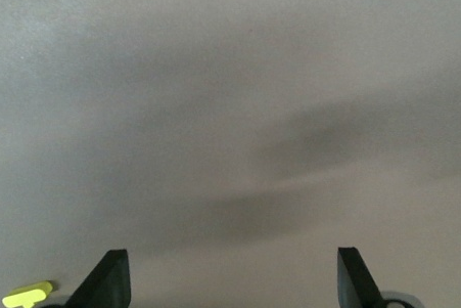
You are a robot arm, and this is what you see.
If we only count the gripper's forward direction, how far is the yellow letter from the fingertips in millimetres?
83 mm
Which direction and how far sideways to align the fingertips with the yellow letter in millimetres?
left: 138 mm
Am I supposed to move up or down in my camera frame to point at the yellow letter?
down
